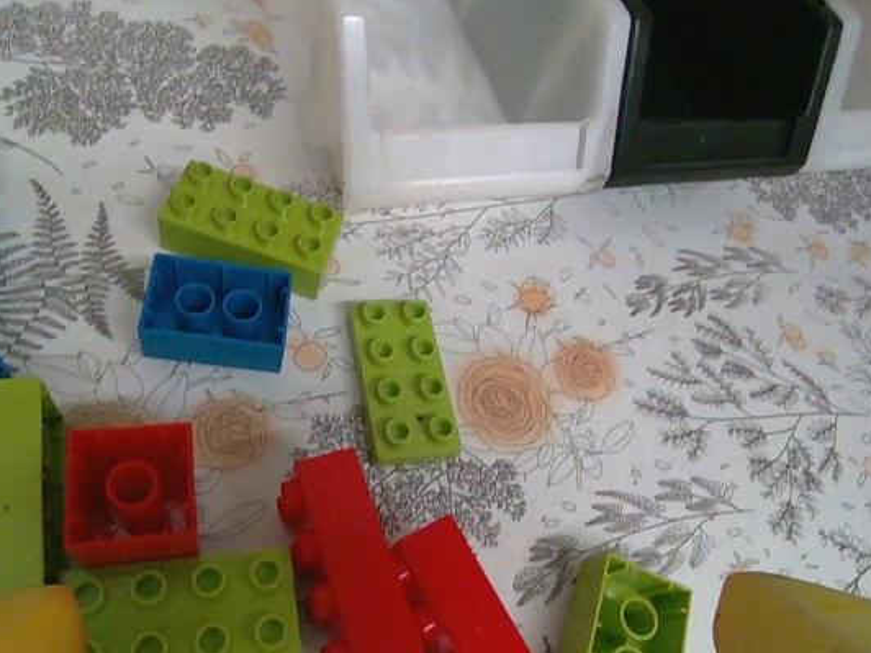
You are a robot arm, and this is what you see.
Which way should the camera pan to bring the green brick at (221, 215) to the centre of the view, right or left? left
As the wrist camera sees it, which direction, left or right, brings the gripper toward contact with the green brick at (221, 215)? left
